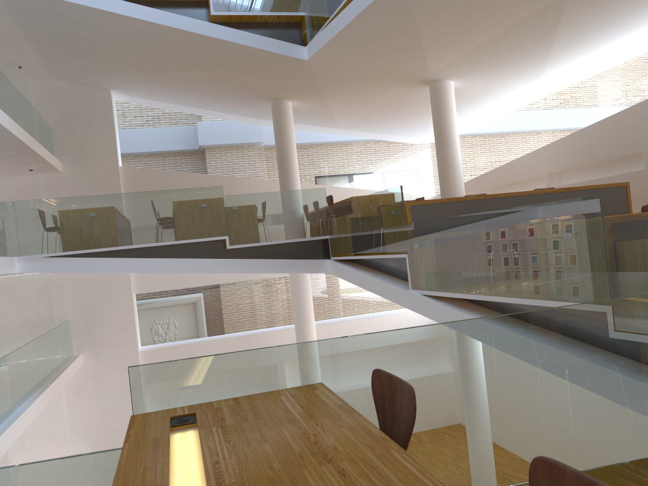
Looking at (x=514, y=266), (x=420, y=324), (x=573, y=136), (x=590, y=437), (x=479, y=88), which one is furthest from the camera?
(x=420, y=324)

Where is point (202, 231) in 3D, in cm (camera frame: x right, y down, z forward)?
(-183, -17, 842)

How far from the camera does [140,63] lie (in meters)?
10.2

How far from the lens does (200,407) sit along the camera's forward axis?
7.06 ft

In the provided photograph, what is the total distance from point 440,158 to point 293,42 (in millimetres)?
3202

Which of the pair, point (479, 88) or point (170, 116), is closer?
point (479, 88)

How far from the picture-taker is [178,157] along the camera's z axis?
12946 mm

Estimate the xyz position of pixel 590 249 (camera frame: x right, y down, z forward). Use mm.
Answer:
(1884, 43, 3974)

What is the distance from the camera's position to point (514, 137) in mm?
11075

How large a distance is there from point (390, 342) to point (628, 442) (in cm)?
126

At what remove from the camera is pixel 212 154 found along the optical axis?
13.1 m

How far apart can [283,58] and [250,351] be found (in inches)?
296

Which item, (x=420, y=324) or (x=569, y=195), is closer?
(x=569, y=195)

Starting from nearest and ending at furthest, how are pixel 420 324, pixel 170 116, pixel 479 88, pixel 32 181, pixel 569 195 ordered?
1. pixel 569 195
2. pixel 479 88
3. pixel 32 181
4. pixel 170 116
5. pixel 420 324

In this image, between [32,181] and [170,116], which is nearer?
[32,181]

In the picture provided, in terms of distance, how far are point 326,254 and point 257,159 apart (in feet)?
16.5

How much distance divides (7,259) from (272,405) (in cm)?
660

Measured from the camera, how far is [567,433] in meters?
2.58

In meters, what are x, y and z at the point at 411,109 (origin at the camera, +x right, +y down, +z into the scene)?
(1.84, -2.80, 11.79)

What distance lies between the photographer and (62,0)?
26.4 feet

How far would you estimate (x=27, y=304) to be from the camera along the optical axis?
465 inches

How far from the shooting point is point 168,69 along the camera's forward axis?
33.8 feet

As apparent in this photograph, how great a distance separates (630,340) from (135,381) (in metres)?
2.24
